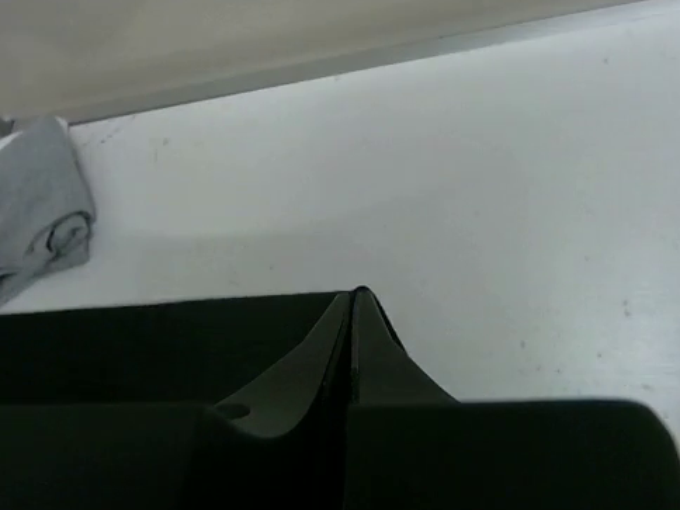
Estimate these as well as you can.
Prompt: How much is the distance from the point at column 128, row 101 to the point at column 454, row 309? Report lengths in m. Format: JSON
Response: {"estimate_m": 0.482}

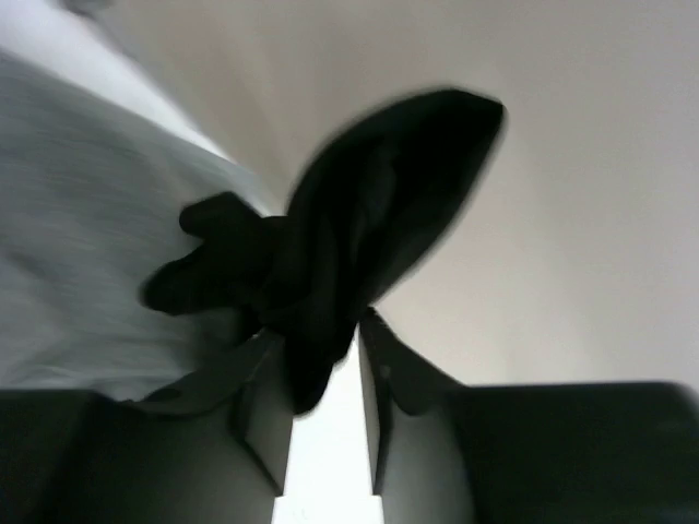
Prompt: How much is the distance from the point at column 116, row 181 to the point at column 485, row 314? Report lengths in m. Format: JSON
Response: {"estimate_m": 0.331}

